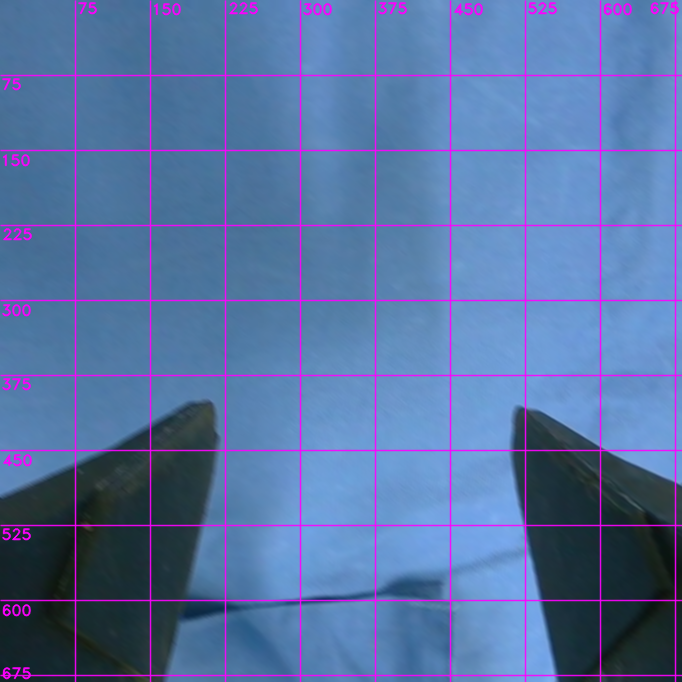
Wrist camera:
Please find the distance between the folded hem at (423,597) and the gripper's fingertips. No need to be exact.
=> Around 0.13 meters
